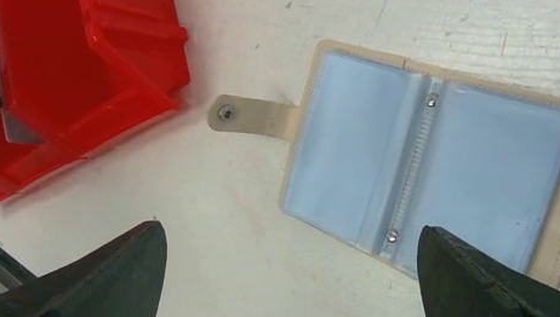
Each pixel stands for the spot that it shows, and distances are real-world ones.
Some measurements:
Please give distance of point [201, 283] from point [313, 316].
10.0 centimeters.
Determine the distance from point [258, 90] to point [375, 228].
11.8 centimeters.
Checking: how far is point [313, 316] from my camera right now?
31.1 centimeters.
